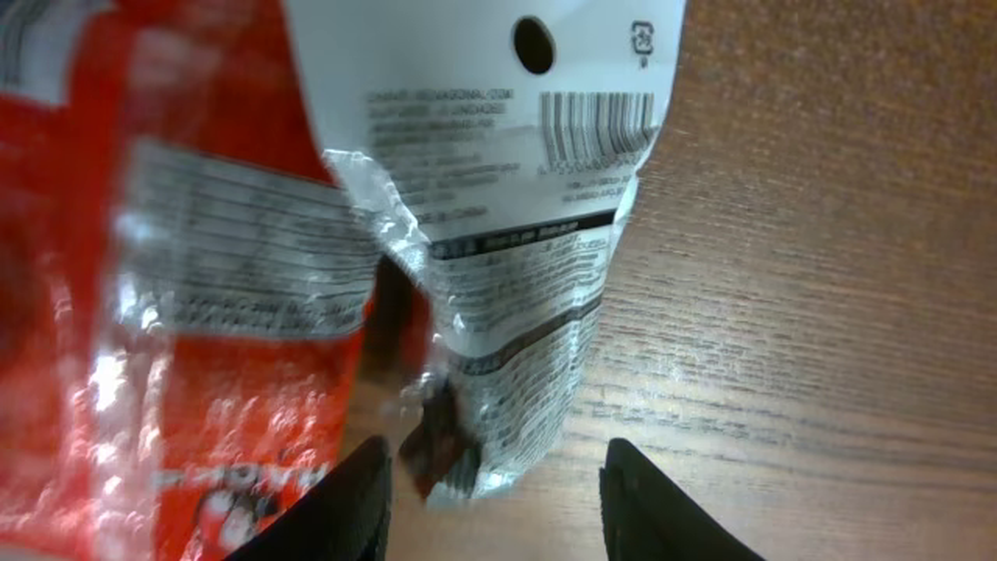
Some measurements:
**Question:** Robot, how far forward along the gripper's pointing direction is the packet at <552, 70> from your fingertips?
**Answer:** 13 millimetres.

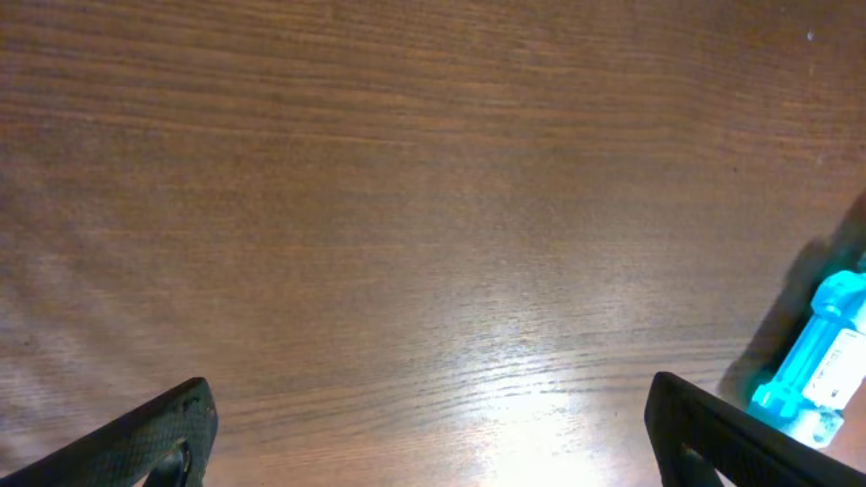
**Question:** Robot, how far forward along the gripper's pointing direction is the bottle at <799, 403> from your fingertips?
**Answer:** 168 millimetres.

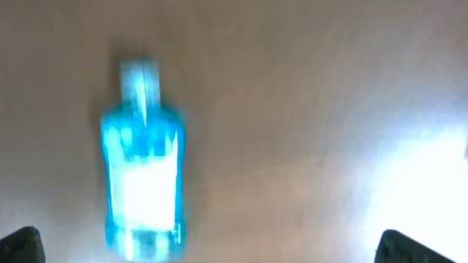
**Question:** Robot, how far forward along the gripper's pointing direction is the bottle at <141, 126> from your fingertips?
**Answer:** 204 millimetres.

